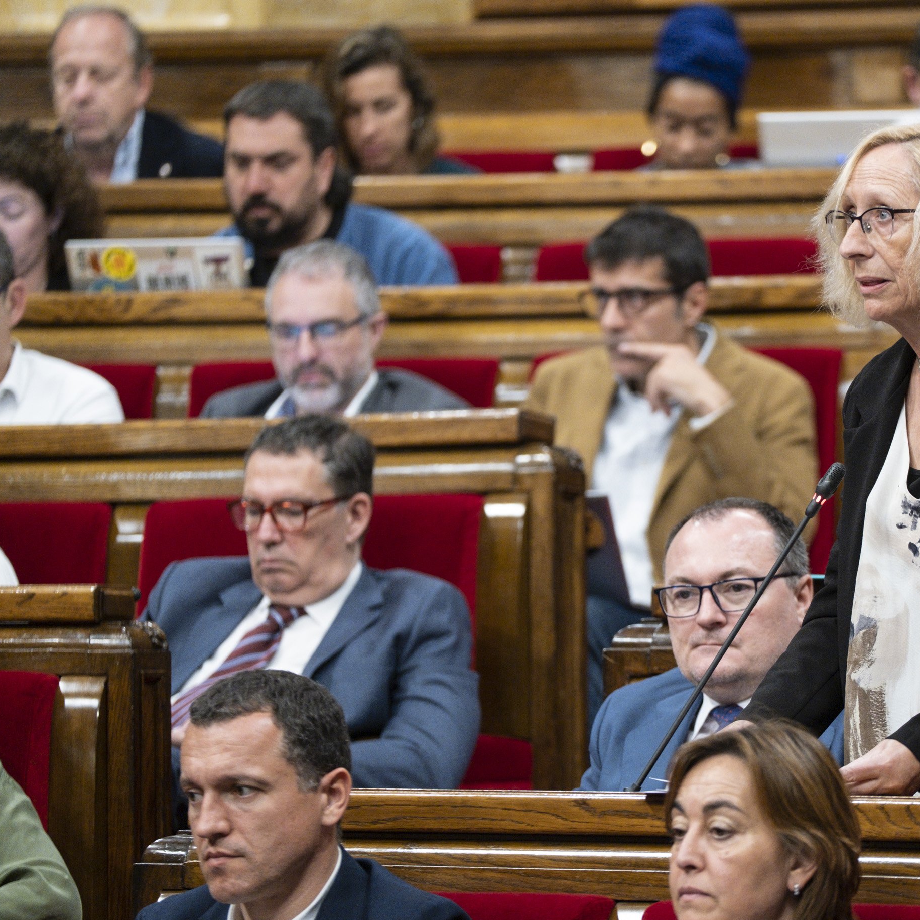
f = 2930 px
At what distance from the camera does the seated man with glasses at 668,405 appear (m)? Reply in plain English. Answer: Maybe 4.55 metres.
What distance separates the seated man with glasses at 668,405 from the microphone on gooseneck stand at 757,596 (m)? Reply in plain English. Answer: Looks like 1.39 metres.
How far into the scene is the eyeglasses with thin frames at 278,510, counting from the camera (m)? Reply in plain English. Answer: That's 4.00 metres.
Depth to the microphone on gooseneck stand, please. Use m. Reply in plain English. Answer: I'd estimate 3.18 metres.
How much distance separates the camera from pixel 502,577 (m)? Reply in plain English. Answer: Maybe 4.20 metres.
